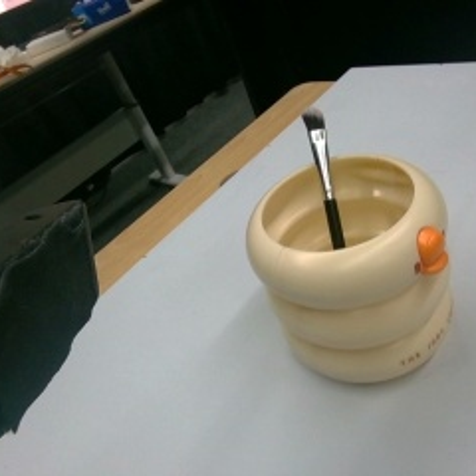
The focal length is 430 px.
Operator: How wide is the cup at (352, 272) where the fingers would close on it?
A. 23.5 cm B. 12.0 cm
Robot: B.
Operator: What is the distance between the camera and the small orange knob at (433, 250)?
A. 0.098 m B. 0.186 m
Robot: B.
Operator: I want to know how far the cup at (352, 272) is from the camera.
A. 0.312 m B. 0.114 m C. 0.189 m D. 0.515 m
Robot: C.
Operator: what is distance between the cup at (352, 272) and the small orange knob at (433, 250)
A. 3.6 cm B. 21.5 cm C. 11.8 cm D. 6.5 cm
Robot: A.
